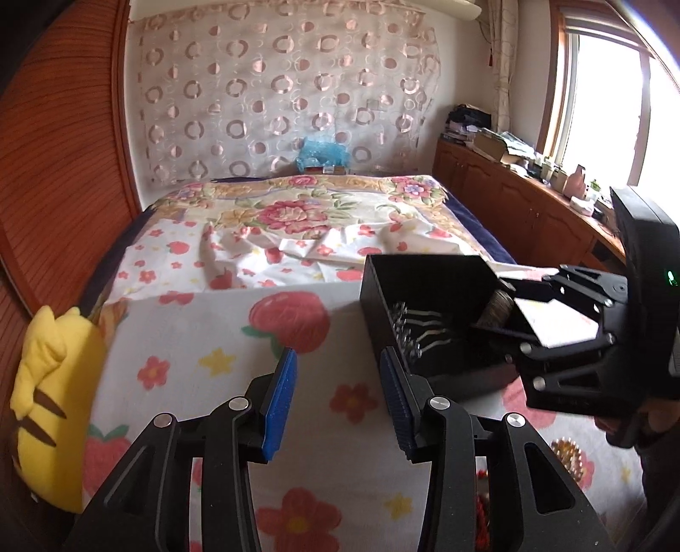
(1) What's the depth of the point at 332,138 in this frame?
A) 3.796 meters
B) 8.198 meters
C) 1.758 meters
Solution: C) 1.758 meters
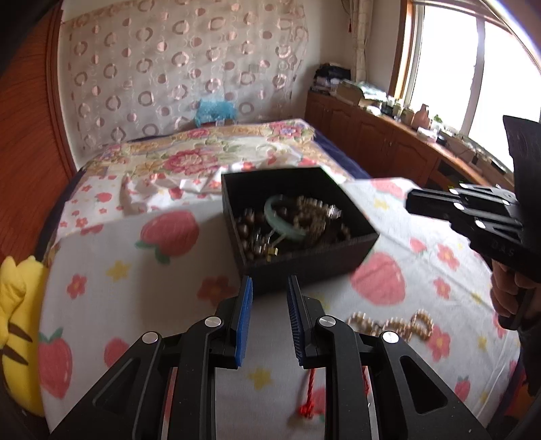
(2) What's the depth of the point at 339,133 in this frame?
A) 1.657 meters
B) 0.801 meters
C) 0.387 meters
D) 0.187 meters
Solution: A) 1.657 meters
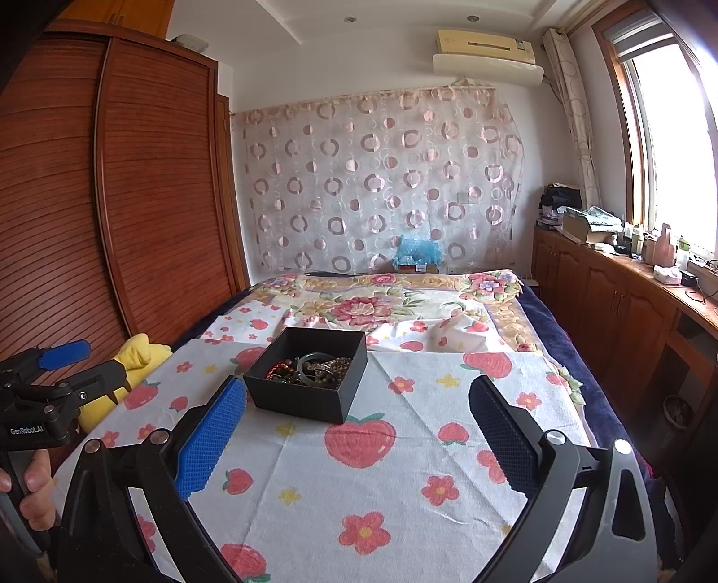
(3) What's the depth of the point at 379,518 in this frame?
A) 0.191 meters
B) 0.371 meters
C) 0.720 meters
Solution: A) 0.191 meters
